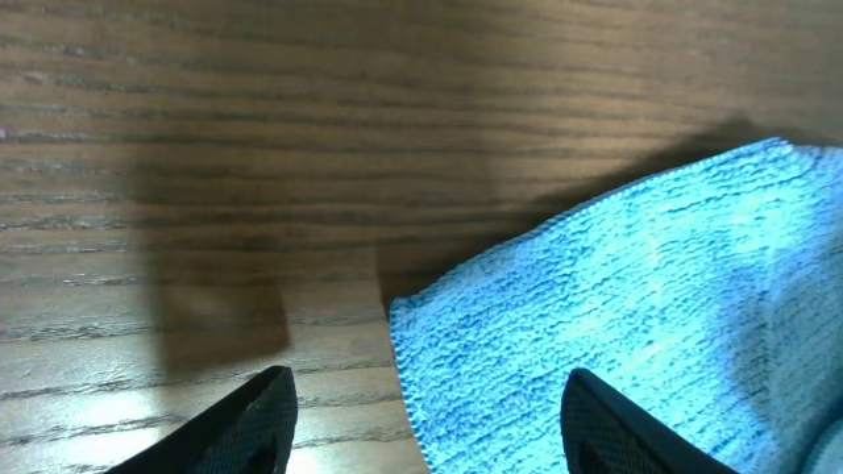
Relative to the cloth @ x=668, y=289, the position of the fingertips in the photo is lower.
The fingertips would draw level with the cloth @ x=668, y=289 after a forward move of 5.5 cm.
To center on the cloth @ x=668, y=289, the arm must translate right.
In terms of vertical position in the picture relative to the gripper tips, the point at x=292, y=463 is further down.
